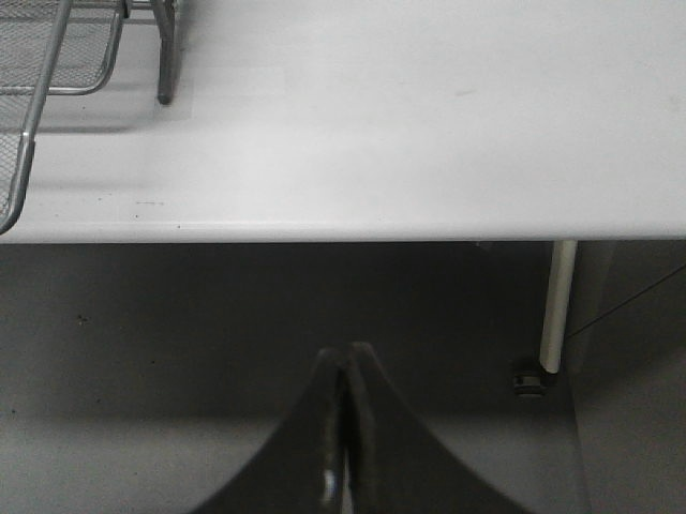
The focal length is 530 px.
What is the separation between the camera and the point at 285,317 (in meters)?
1.129

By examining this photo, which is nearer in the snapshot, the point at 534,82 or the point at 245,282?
the point at 534,82

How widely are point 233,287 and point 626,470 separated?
79.0 centimetres

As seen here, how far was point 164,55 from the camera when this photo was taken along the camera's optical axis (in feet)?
1.427

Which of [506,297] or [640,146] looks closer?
[640,146]

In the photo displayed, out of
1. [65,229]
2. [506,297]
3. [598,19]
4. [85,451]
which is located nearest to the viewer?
[65,229]

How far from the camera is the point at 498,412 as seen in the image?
3.449 ft

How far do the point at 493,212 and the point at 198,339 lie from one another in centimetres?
85.8

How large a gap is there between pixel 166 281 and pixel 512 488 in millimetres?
815

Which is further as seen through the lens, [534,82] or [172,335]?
[172,335]

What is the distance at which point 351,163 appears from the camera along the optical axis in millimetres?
408

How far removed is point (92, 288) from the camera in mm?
1159

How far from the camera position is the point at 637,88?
1.438 ft

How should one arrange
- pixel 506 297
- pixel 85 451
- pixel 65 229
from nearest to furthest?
pixel 65 229
pixel 85 451
pixel 506 297

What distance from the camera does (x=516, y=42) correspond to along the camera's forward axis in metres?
0.458

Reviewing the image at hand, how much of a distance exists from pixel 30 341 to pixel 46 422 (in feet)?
0.582

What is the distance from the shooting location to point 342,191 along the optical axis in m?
0.398

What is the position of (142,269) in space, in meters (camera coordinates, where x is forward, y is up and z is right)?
(1.173, -0.055, -0.437)

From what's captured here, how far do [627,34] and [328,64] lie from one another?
0.859 ft

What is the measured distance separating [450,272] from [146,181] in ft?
2.849

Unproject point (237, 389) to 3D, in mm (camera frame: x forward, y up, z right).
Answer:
(1071, -293, -207)

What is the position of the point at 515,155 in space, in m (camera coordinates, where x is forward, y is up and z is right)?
(0.411, 0.069, 0.136)

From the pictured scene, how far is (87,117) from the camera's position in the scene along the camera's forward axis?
42.2 cm
